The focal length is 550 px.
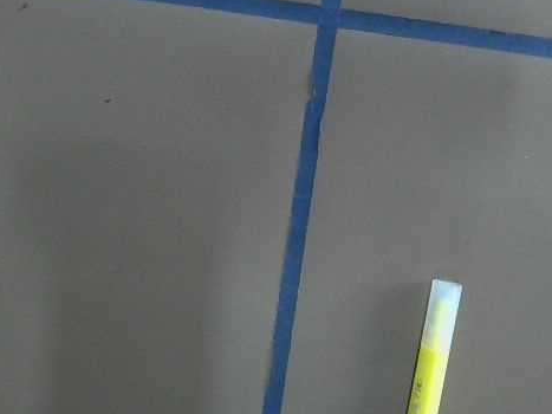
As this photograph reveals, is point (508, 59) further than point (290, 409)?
No

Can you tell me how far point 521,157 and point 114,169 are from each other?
0.219 metres

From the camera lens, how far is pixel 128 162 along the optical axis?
0.974 ft

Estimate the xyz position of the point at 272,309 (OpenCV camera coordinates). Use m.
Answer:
(-0.002, 0.056, 0.304)

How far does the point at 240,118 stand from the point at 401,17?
100 millimetres

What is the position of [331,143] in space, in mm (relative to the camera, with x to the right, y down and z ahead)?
(30, -34, 291)

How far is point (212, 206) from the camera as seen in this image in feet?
0.978

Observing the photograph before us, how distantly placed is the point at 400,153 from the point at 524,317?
114 millimetres

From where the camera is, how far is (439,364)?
0.299 meters

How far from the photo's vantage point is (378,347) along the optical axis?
0.305 metres

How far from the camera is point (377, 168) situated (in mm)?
292

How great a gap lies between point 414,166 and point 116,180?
0.161 meters

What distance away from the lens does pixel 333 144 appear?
29.1 cm

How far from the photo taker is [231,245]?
301 mm

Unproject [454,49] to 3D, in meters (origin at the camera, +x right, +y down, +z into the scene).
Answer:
(0.094, -0.084, 0.282)

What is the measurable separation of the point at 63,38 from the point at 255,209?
136mm

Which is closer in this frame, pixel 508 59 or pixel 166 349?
pixel 508 59

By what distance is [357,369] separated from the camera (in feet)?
1.007

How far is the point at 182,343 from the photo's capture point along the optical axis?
309 millimetres

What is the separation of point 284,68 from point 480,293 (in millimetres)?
163

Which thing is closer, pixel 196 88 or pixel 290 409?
pixel 196 88
